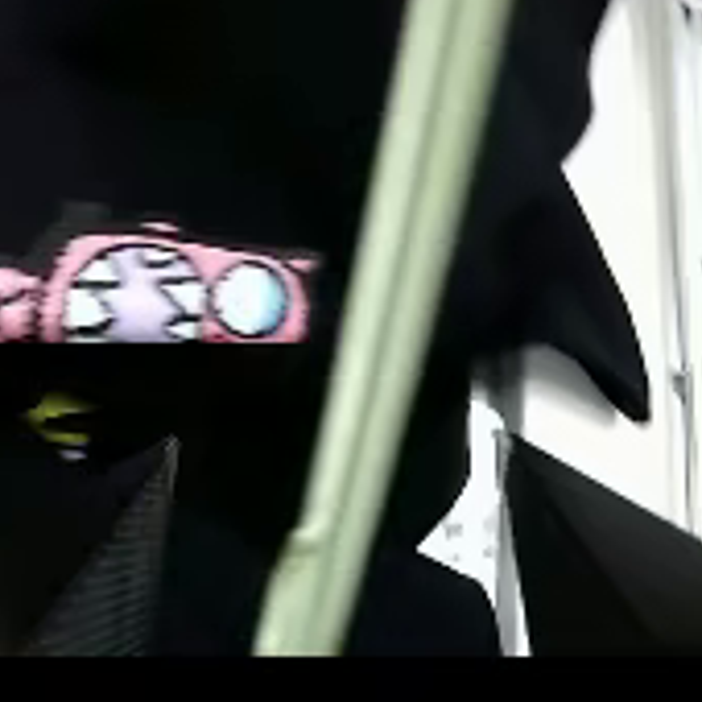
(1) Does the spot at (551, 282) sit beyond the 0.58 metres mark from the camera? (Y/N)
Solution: N
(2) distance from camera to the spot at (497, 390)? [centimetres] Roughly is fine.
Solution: 41 centimetres
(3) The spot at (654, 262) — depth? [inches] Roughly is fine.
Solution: 18 inches
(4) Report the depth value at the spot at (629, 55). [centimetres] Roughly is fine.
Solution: 48 centimetres
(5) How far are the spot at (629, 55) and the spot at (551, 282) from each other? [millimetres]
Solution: 157 millimetres
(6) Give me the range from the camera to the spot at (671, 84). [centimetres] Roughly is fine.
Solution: 49 centimetres
